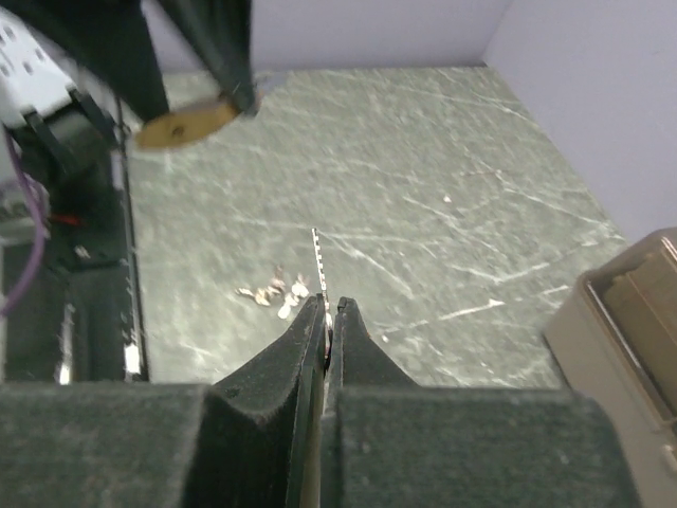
Operator: Where along the depth axis is the spot at [348, 84], counting from the camera (millimeters)?
Robot: 811 mm
Operator: Could you tell me how far apart the spot at [143, 376] and the spot at [568, 304] really are (millimeters)?
Robot: 471 mm
Operator: What's the extra depth of the spot at [409, 148] beyond the spot at [143, 376] (millimeters)?
Robot: 269 mm
Operator: Seen from the camera, which is farther off, the spot at [117, 164] or the spot at [568, 304]?
Robot: the spot at [117, 164]
Operator: What's the camera depth reading for the spot at [153, 365] (millimeters)?
Robot: 473 mm
Operator: what depth is the spot at [626, 162] at
[millimeters]
Robot: 695 mm
Operator: What's the as-the-crow-flies distance from the spot at [626, 162] to the spot at [409, 148] (millimeters)?
Robot: 336 mm
Operator: How far is the spot at [153, 365] from the spot at [117, 164] (millimeters)?
Robot: 289 mm
